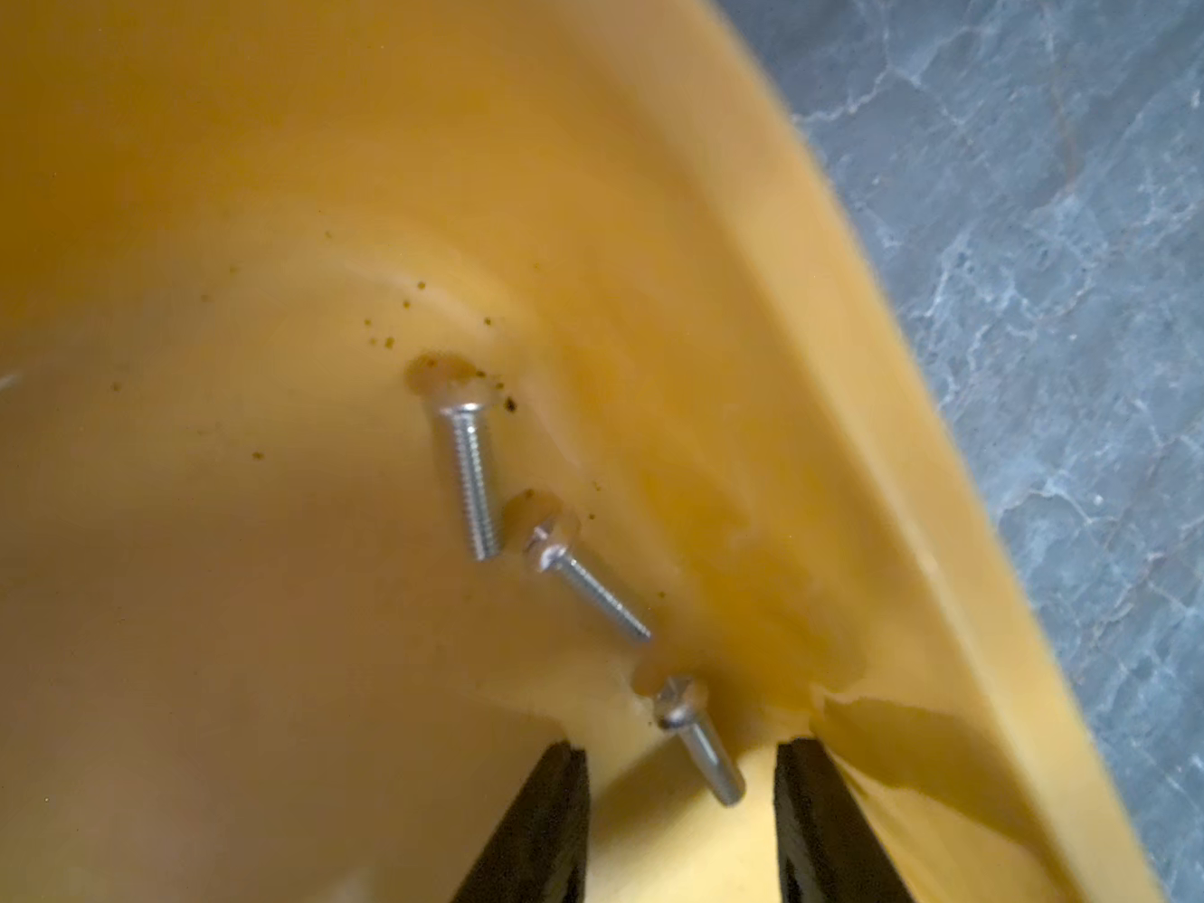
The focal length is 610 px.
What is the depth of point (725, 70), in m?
0.096
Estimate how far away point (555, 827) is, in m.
0.077
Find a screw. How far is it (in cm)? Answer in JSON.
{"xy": [678, 705], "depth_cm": 9.9}
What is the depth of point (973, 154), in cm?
11.1
